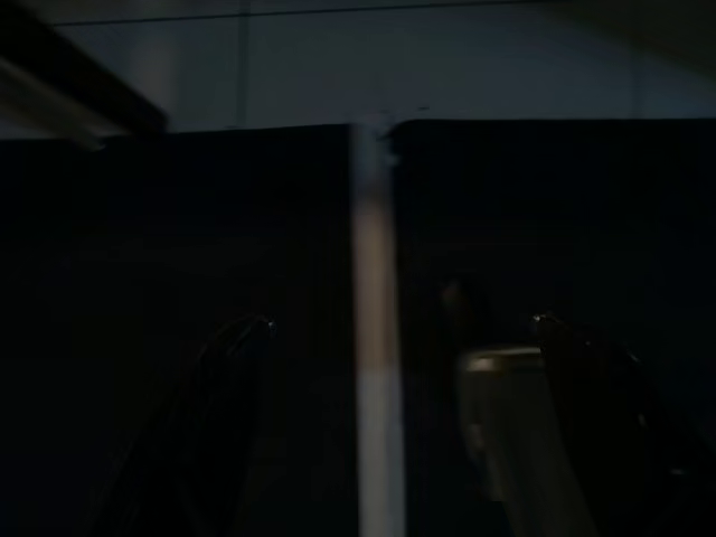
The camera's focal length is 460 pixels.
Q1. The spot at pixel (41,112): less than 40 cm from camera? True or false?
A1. False

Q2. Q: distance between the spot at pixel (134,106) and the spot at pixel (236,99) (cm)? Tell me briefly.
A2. My estimate is 15.2 cm.

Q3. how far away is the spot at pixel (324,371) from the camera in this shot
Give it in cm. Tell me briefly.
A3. Close to 67.1 cm.

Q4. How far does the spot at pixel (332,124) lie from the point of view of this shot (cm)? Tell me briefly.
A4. 69.3 cm.

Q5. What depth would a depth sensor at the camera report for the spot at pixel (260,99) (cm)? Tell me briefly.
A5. Around 71.3 cm.

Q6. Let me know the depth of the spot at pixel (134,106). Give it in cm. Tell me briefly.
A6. Close to 64.3 cm.

